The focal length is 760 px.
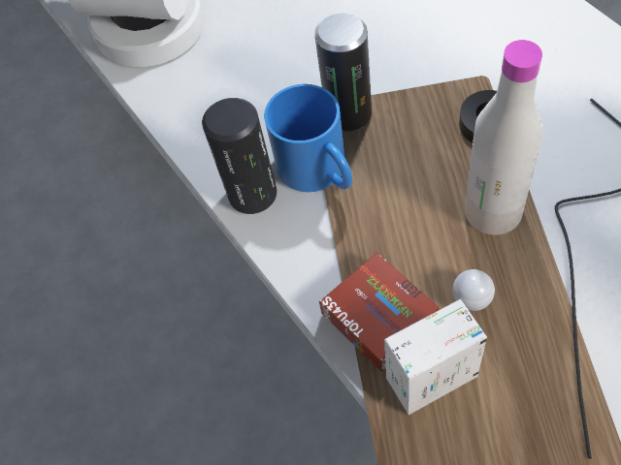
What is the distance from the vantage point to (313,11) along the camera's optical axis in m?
0.970

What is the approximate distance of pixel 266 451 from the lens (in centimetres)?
150.8

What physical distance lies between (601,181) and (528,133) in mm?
197

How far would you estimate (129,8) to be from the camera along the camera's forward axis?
88.6cm

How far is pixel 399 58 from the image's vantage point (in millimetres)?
915

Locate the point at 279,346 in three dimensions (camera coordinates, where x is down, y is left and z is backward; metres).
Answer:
(0.241, 0.064, -1.619)

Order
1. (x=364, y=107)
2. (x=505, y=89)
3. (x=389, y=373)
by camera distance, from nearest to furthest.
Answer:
(x=505, y=89)
(x=389, y=373)
(x=364, y=107)

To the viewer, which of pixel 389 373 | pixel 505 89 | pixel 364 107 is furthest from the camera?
pixel 364 107

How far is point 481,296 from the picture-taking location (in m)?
0.707

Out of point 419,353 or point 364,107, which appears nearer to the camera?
point 419,353

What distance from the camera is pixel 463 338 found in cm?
62.2

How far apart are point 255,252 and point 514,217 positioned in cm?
26.7

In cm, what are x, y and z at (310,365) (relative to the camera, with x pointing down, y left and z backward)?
(27.7, 0.1, -159.0)

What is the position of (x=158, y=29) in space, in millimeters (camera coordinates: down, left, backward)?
(-244, 182, -930)

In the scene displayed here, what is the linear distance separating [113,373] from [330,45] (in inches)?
42.89

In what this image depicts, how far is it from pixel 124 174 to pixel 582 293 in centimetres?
137.8

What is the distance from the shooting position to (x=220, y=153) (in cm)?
73.0

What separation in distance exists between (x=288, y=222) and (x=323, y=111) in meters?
0.124

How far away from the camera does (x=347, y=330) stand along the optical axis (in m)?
0.713

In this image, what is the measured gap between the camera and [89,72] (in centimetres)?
208.3

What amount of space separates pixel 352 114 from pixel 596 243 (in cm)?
29.0

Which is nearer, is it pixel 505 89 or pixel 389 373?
pixel 505 89
